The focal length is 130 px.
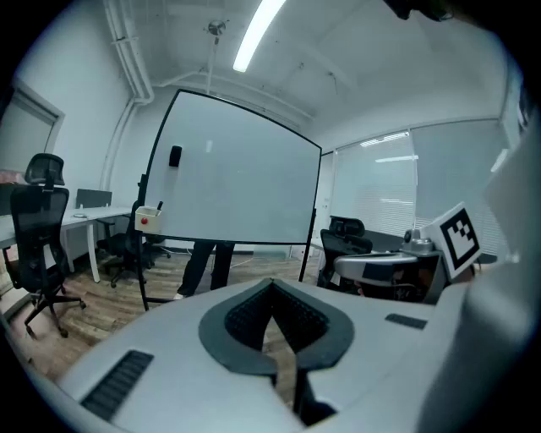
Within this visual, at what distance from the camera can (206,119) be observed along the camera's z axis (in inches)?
23.47

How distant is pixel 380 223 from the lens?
153.2cm

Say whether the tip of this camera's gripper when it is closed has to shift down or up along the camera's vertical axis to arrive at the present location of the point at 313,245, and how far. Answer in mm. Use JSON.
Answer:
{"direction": "down", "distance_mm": 350}

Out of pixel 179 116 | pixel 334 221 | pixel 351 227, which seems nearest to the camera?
pixel 179 116

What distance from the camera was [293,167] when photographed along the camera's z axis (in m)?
0.926

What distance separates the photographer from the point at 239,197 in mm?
759

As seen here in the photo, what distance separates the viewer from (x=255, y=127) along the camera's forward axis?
74.5 cm

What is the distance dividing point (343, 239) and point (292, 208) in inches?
22.49

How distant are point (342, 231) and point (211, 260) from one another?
212.9 centimetres

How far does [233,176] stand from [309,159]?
659mm

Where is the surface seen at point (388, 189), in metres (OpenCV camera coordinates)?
(1.720, -0.401, 1.445)

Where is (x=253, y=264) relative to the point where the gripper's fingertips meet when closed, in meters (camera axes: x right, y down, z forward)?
(-0.342, 0.883, 2.281)

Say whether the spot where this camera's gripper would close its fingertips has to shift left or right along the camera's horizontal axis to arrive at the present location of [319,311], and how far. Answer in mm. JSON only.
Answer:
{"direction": "right", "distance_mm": 18}

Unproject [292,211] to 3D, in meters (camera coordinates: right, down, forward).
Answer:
(0.173, -0.042, 0.966)

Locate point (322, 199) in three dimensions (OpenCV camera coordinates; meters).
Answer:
(1.126, -0.374, 2.624)

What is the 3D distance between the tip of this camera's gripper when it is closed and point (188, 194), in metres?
0.700

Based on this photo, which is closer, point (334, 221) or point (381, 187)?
point (334, 221)

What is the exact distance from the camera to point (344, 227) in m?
1.007

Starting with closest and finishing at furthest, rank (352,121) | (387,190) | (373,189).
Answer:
1. (387,190)
2. (373,189)
3. (352,121)

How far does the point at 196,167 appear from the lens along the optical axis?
0.618 meters

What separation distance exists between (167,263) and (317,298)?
2.423 meters

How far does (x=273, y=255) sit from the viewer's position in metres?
2.859

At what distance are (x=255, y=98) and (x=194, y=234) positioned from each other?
10.908 feet

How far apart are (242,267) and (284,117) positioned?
11.959ft

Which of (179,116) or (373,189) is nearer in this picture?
(179,116)

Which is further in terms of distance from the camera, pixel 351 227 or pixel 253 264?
pixel 253 264

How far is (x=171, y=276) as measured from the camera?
1.379 m
